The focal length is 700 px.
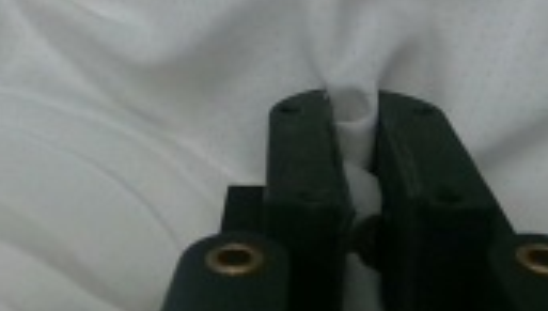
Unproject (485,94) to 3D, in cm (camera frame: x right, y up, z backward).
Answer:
(3.8, 1.1, -12.4)

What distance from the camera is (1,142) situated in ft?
0.393

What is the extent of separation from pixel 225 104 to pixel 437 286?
5.9 centimetres

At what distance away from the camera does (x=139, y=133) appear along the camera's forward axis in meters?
0.121

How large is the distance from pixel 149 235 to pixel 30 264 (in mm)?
17

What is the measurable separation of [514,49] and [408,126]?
0.050 m

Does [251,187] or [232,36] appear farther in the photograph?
[232,36]

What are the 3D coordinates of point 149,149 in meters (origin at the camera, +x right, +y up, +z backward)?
(-0.021, 0.001, -0.118)

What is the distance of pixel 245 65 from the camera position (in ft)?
0.425

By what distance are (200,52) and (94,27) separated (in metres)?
0.024

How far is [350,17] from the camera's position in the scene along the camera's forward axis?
138mm

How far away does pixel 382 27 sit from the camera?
0.446ft

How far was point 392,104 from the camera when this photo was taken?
0.346 feet

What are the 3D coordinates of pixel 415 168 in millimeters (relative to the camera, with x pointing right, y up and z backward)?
(17, -1, -83)

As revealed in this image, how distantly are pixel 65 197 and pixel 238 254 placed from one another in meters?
0.046

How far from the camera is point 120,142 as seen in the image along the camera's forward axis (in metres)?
0.120

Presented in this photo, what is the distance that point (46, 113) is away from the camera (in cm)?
12.5

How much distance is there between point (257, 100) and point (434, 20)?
0.136 ft

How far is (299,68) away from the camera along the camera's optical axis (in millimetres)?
128
